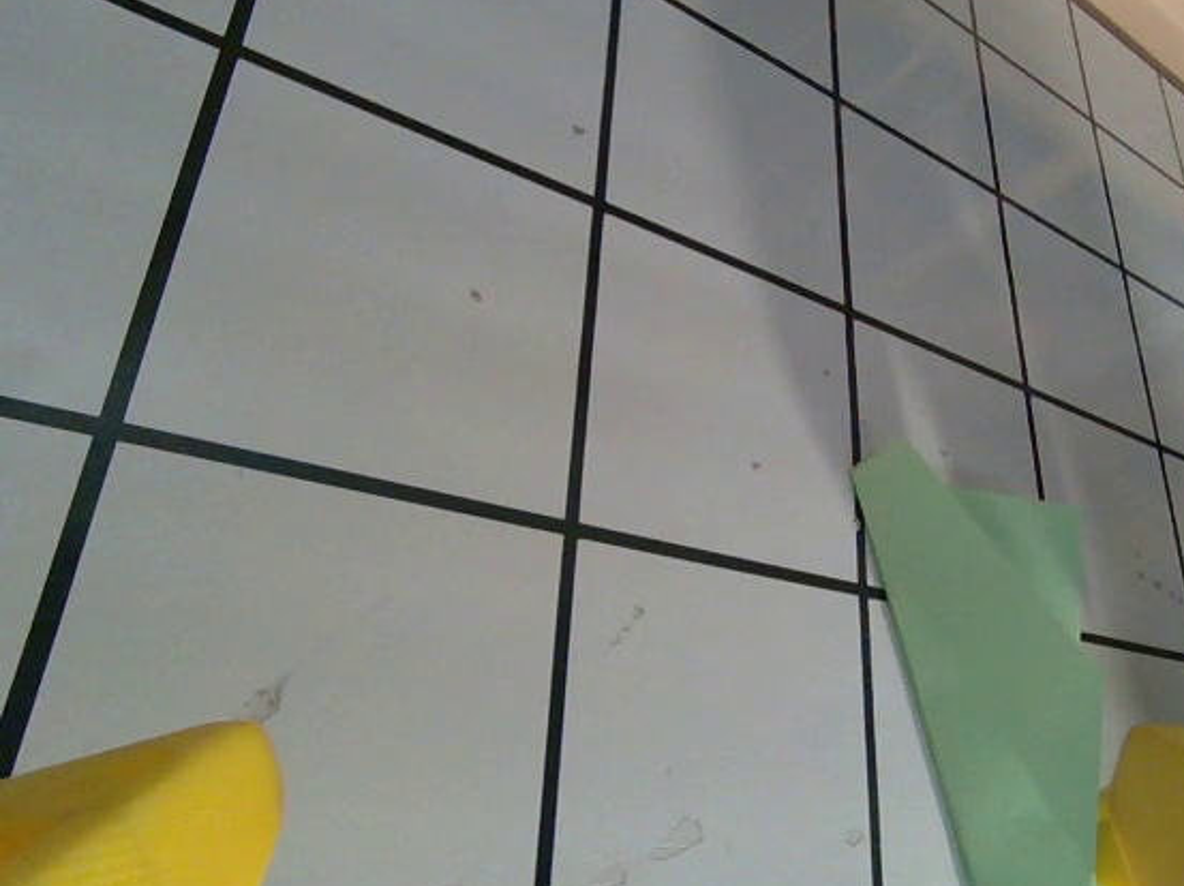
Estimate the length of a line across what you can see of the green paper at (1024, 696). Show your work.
Physical span ≈ 5.3 cm
Endpoints: (922, 725), (1096, 677)
Span in pixels = √((1096 - 922)² + (725 - 677)²) = 180 px
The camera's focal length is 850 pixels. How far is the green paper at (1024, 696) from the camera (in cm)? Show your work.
Distance = focal length × physical span / span in pixels = 850 × 5.3 / 180 = 25.0 cm
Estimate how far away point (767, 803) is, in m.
0.218
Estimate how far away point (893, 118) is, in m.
0.355
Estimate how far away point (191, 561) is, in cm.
16.3
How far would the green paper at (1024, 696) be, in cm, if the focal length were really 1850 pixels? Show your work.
Distance = focal length × physical span / span in pixels = 1850 × 5.3 / 180 = 54.5 cm
